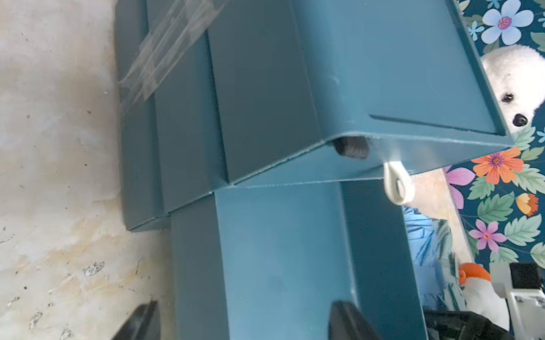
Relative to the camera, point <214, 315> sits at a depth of 19 cm.
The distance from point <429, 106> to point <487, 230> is 70 cm.
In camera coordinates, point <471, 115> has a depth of 21 cm.
